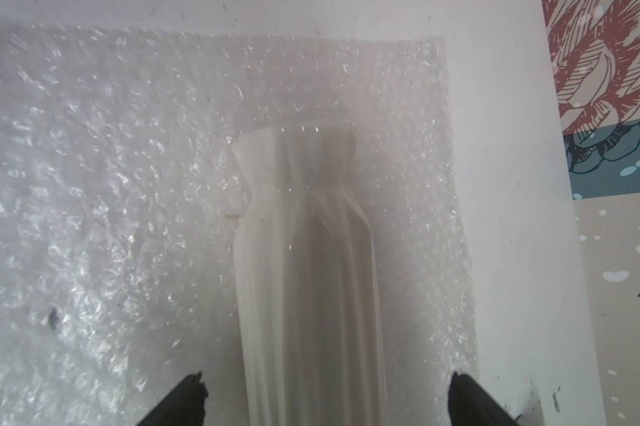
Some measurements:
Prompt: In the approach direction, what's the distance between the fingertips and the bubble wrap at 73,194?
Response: 40mm forward.

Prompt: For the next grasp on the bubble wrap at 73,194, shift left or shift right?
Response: The bubble wrap at 73,194? left.

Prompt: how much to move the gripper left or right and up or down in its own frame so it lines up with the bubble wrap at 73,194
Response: It's 94mm left and 45mm up.

